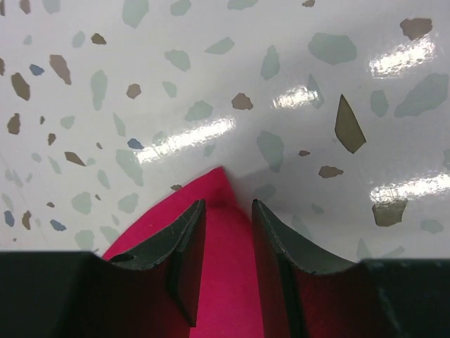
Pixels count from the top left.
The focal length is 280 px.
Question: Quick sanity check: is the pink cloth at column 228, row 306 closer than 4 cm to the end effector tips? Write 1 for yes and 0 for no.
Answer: 0

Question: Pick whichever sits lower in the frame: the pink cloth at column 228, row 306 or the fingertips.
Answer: the pink cloth at column 228, row 306

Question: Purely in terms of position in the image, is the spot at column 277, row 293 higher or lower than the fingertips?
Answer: lower

